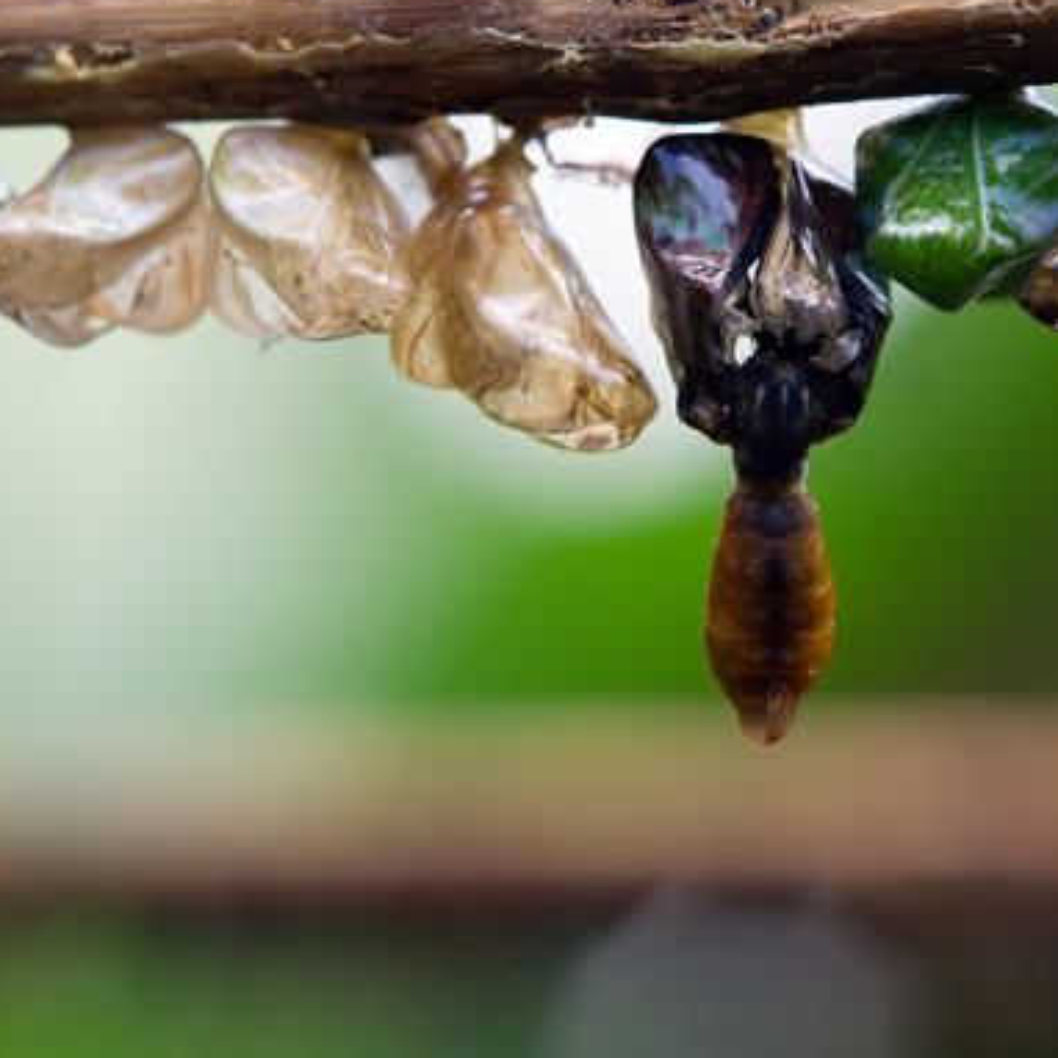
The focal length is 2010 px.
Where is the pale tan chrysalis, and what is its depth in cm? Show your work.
Pixel: (516, 317)
Opposite edges: (441, 198), (602, 450)
Size in pixels = sqrt((602 - 441)^2 + (450 - 198)^2) = 299 px
True size ≈ 2.7 cm
Depth = focal length * true size / size in pixels = 2010 * 2.7 / 299 = 18.2 cm
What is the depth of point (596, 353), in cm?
18.0
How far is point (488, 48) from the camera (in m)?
0.170
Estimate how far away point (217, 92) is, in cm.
17.7
